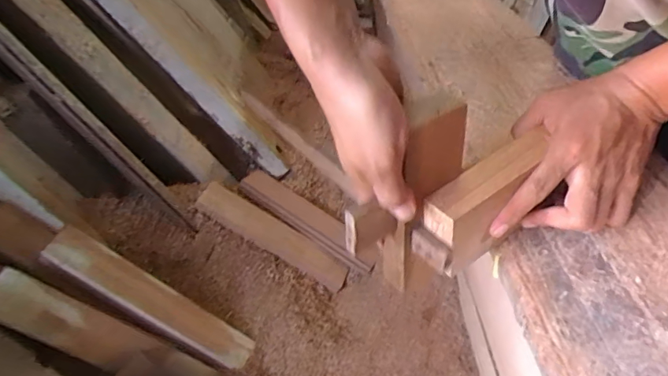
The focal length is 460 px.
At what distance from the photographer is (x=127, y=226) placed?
946 mm

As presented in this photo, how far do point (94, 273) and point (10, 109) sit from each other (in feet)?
1.156

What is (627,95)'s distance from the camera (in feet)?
1.231

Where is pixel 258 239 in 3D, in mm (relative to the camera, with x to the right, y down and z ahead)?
(-170, 116, 1044)

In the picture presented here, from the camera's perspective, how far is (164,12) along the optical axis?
3.919 feet

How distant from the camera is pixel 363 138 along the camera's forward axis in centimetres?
31.3

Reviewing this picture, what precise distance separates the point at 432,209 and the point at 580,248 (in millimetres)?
143

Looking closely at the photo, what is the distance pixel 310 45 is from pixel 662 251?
1.115 ft

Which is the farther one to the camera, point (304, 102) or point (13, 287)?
point (304, 102)

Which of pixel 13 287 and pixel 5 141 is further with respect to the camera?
pixel 5 141

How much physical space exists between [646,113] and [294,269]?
77.8 cm

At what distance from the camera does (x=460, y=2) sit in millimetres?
880

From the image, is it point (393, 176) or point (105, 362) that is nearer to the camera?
point (393, 176)

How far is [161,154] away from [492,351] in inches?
30.84

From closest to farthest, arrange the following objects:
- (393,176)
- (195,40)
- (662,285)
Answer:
1. (393,176)
2. (662,285)
3. (195,40)

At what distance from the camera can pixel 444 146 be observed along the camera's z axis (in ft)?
1.159

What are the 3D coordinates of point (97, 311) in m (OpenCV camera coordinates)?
(-0.394, 0.206, 0.774)

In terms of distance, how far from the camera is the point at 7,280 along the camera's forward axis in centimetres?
68.7

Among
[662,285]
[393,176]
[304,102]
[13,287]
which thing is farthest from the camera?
[304,102]

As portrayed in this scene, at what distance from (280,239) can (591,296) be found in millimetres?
778

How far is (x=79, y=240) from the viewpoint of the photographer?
827mm

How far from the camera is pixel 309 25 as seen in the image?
0.976 feet

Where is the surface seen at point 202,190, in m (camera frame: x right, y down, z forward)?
(-0.302, 0.005, 1.056)
